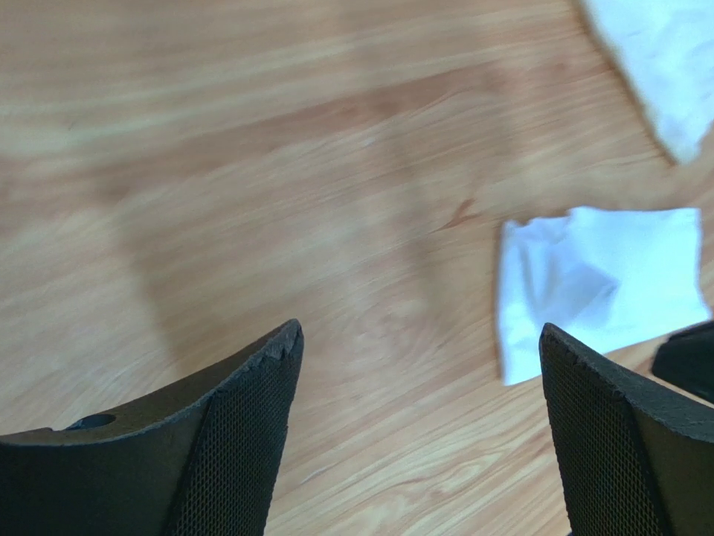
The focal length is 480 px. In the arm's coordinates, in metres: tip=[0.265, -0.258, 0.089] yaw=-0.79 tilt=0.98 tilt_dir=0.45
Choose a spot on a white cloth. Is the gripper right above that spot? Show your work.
White cloth: pixel (599, 266)
Going straight down, the gripper lands at: (342, 317)
Gap right in the image ≈ 0.157 m
Gap up in the image ≈ 0.028 m
Image right, in the arm's axes = (cos(yaw), sin(yaw)) = (cos(-0.79), sin(-0.79)) = (0.704, -0.710)
Image up, in the arm's axes = (-sin(yaw), cos(yaw)) = (0.710, 0.704)
Move = gap right · image right + gap up · image up = 0.157 · (0.704, -0.710) + 0.028 · (0.710, 0.704) = (0.130, -0.092) m
Goal = tip + move = (0.265, -0.258) + (0.130, -0.092) = (0.395, -0.350) m
Distance to move = √(0.130² + (-0.092)²) = 0.159 m
Lined up (within 0.02 m)? 0.159 ≥ 0.02, so no
